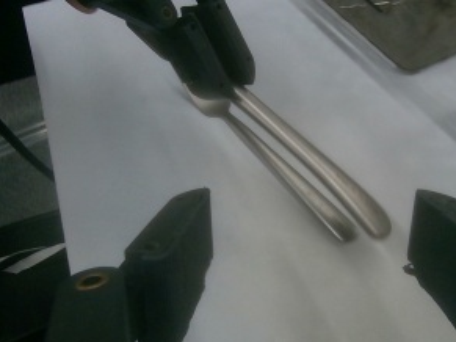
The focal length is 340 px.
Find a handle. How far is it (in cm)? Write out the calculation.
Position in the image: (256, 107)
Opposite edges: (238, 86), (388, 233)
Size in pixels = √((388 - 238)² + (233 - 86)²) = 210 px
Physical size ≈ 11.3 cm
Depth = focal length · physical size / size in pixels = 340 · 11.3 / 210 = 18.3 cm
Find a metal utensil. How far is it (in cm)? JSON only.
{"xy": [318, 200], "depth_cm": 20.6}
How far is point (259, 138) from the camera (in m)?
0.235
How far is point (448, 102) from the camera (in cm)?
24.3
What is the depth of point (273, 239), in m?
0.194
